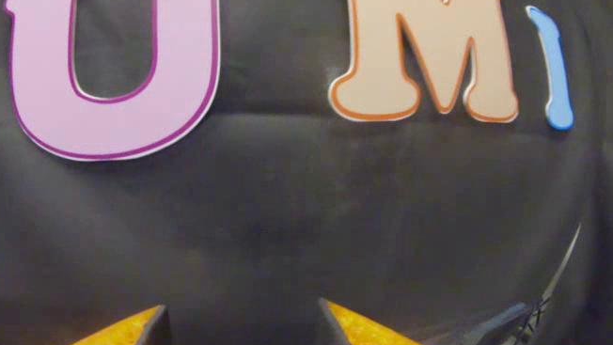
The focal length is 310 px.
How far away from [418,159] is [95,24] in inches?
13.39

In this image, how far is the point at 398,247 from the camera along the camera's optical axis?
31.1 cm

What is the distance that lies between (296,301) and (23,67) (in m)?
0.409

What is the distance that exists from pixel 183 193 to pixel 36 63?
219 mm

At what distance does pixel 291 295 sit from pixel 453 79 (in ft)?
1.006

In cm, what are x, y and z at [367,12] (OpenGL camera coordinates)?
(6.2, 16.7, -24.4)

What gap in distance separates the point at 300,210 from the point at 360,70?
6.02 inches

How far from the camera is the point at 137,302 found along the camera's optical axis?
270 millimetres

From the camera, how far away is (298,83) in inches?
9.85

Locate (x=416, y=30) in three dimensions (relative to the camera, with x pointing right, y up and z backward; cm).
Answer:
(11.3, 15.8, -25.8)

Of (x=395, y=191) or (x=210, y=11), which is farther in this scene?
(x=395, y=191)

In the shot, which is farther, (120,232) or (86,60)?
(120,232)

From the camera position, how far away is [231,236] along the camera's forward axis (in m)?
0.272

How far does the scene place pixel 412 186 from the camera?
296 mm

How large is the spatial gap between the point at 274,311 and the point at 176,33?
1.081ft

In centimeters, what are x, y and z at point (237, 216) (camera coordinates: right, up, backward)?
(-6.1, -4.5, -26.8)

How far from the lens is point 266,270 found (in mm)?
287

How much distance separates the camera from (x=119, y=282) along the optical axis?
10.32 inches

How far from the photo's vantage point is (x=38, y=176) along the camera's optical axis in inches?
8.75

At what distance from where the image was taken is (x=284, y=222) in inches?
10.93
